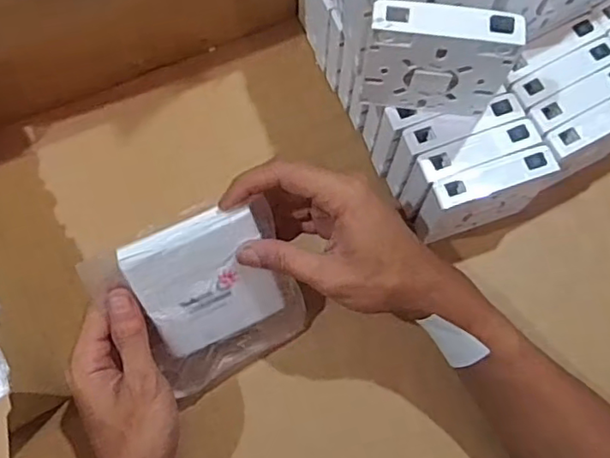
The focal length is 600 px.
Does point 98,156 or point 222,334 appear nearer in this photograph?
point 222,334

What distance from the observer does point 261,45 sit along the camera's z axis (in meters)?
0.522

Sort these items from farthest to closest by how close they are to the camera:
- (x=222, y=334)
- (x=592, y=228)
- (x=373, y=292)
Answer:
(x=592, y=228)
(x=222, y=334)
(x=373, y=292)

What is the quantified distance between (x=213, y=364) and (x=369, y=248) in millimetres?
147

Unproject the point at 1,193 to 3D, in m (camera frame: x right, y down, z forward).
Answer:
(-0.242, -0.028, 0.480)

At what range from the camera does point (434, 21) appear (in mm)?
338

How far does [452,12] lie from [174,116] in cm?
26.3

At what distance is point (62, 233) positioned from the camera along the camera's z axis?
18.87 inches

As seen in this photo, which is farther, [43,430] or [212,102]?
[212,102]

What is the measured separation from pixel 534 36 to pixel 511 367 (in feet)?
0.763

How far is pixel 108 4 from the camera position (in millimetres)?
423

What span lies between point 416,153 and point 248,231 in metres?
0.128

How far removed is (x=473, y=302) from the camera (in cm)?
37.7

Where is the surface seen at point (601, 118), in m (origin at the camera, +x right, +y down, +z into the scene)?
(0.206, -0.077, 0.419)

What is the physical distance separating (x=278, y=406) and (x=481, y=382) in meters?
0.146

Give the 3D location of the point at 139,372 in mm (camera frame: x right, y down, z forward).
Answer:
(-101, 88, 368)

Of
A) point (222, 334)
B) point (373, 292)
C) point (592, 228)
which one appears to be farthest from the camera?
point (592, 228)

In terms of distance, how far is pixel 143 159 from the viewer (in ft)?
1.661

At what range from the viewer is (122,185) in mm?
499

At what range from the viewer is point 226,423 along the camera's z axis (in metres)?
0.441

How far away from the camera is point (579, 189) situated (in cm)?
49.2

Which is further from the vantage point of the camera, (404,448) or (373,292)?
(404,448)

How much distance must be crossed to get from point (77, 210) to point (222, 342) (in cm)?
17.2
